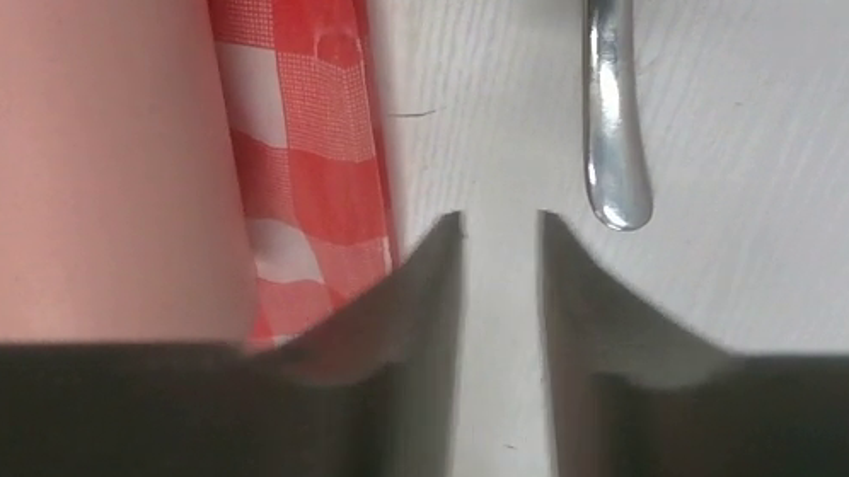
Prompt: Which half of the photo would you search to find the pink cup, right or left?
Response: left

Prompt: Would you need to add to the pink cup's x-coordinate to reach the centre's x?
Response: yes

